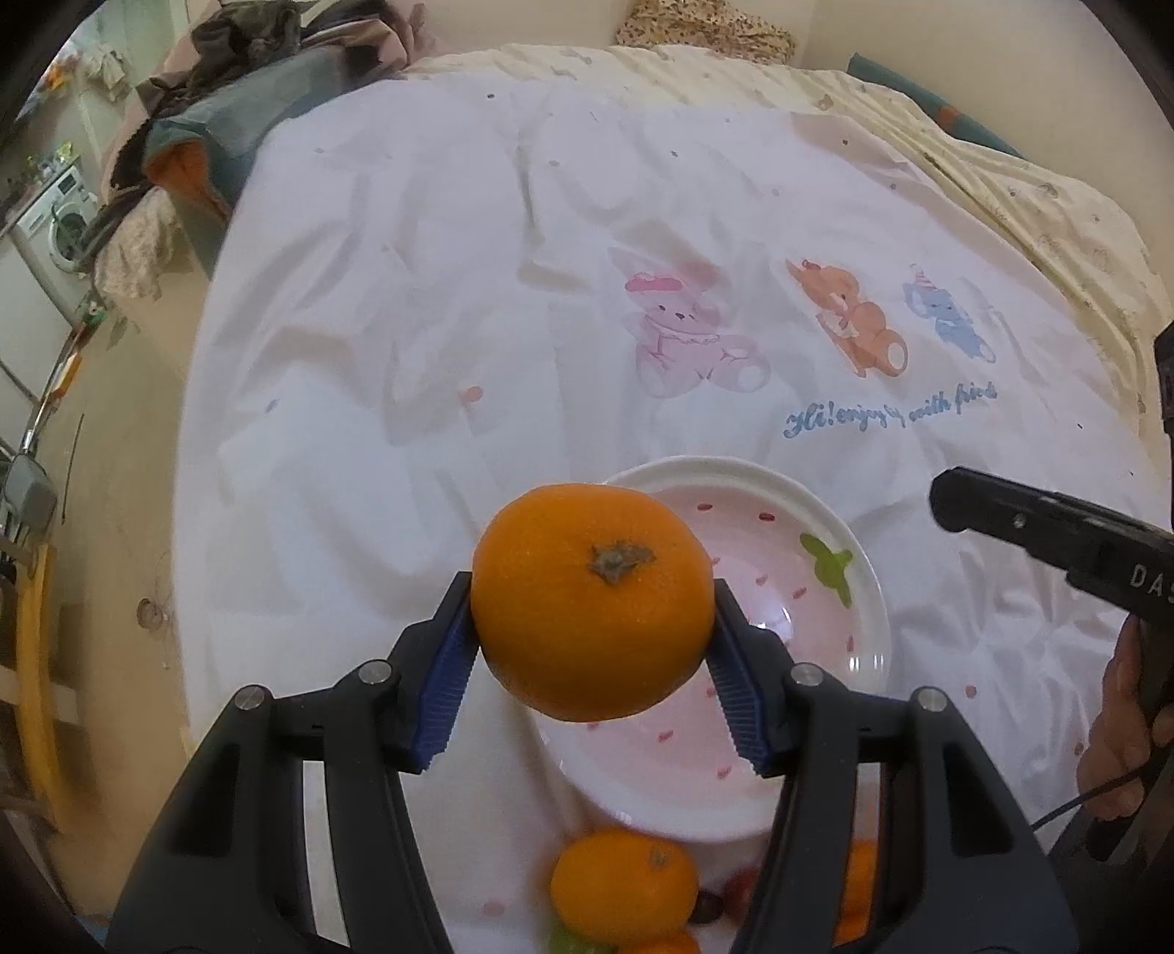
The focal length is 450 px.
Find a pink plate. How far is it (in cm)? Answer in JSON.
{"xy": [666, 770], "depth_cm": 17.9}
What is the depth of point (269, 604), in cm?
18.3
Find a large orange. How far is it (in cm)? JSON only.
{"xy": [593, 584], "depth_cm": 8.5}
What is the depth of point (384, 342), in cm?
27.1
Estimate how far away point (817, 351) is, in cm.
30.2
